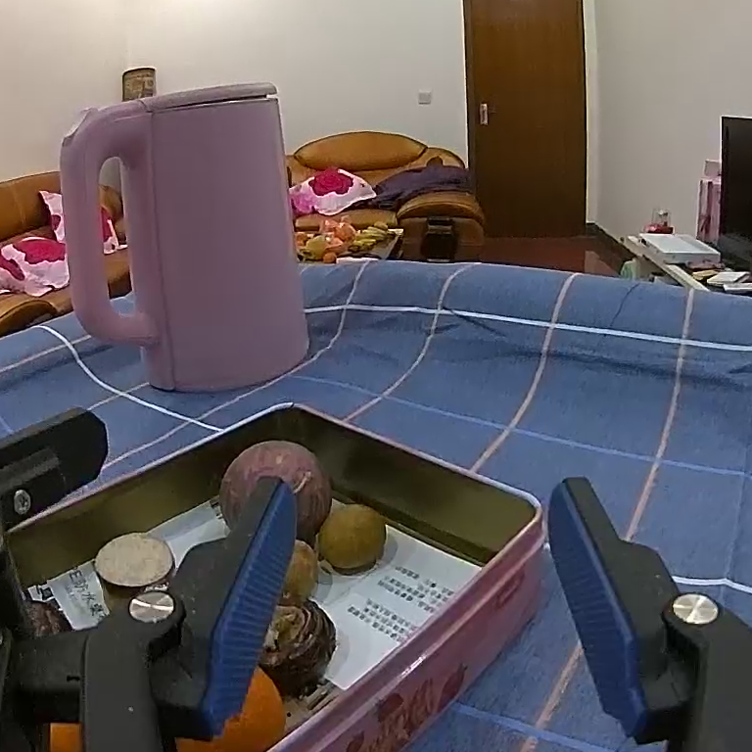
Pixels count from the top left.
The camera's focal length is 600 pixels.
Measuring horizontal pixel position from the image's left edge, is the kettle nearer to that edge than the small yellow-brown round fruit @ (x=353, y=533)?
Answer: Yes.
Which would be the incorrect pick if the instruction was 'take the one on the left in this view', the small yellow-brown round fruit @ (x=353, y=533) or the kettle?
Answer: The small yellow-brown round fruit.
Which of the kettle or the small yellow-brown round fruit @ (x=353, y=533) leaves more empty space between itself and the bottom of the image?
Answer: The kettle.
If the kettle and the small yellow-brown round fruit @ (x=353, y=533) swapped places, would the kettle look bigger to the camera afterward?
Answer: Yes.
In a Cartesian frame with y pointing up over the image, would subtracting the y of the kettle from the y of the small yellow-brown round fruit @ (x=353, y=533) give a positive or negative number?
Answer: Negative.
